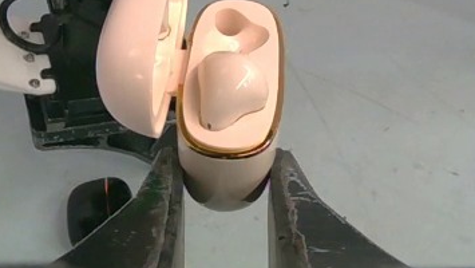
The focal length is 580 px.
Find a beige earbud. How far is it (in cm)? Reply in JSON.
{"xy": [229, 77], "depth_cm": 11.7}
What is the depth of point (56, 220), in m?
0.398
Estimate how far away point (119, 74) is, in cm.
11.1
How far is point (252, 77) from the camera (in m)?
0.118
